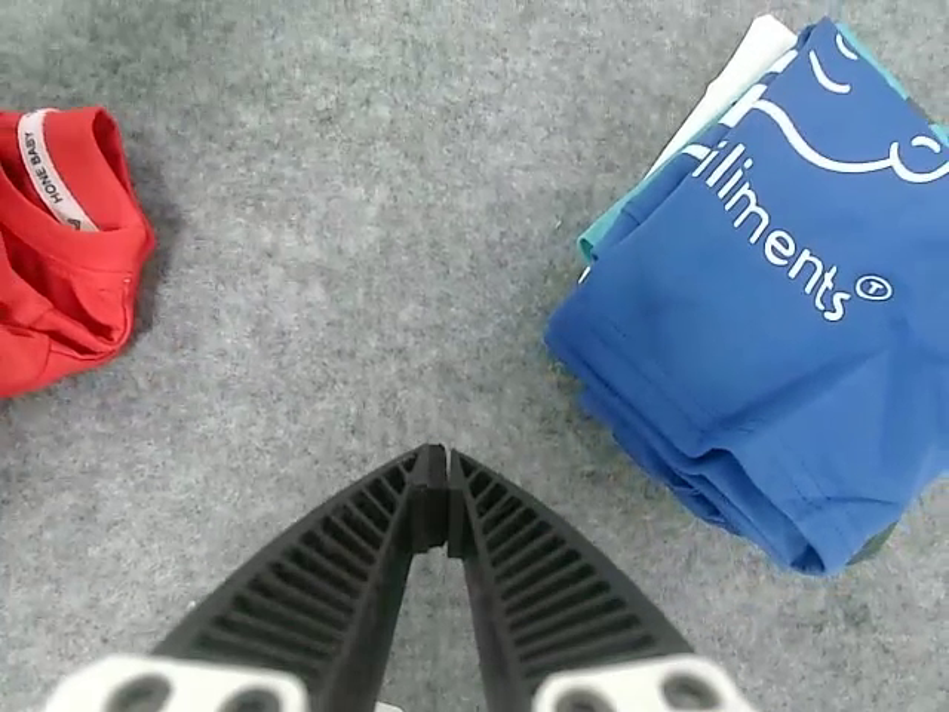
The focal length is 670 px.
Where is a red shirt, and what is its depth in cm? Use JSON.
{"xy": [77, 241], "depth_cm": 23.5}
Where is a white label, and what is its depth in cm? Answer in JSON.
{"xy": [61, 200], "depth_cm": 23.2}
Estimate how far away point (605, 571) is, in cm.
9.6
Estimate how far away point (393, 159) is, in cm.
28.5
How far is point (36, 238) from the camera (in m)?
0.23
